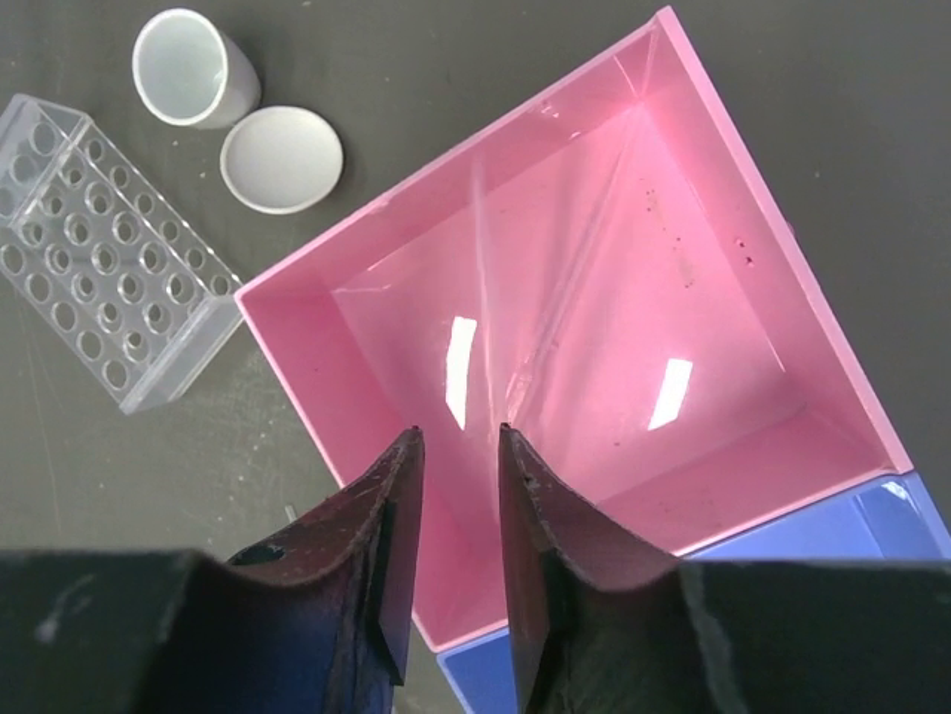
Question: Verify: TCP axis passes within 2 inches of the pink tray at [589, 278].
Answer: no

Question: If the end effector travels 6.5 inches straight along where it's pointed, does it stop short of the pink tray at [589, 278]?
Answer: no

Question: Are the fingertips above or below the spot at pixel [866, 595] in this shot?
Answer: above

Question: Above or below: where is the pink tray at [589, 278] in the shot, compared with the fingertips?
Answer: above

